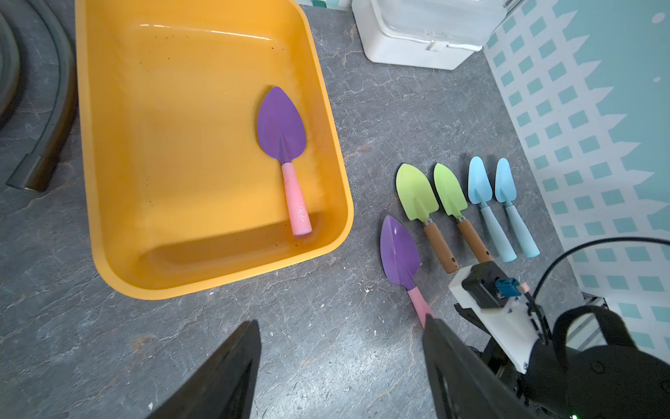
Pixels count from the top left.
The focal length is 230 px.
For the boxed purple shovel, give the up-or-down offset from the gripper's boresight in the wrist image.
Up 1.0 in
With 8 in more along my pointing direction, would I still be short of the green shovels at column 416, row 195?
Yes
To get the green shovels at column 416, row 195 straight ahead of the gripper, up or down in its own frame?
Down
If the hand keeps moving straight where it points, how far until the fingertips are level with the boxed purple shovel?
Approximately 11.8 in
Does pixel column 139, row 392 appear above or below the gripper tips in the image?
Below
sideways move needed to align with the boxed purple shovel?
Left 3.3 in
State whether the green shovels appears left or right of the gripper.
Right
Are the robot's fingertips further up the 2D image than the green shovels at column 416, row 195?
No
